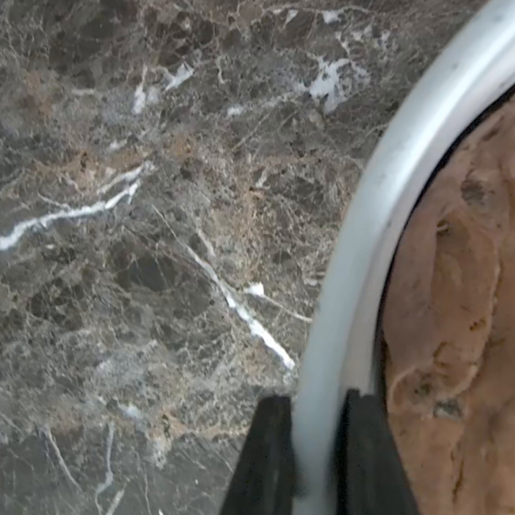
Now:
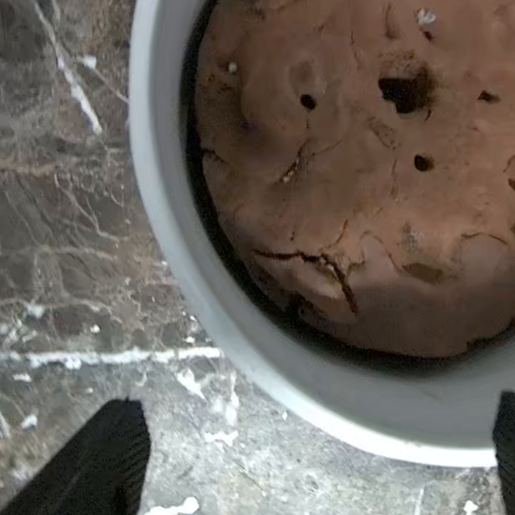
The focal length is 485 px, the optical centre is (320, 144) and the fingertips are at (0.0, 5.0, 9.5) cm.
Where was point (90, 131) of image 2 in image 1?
[284, 368]
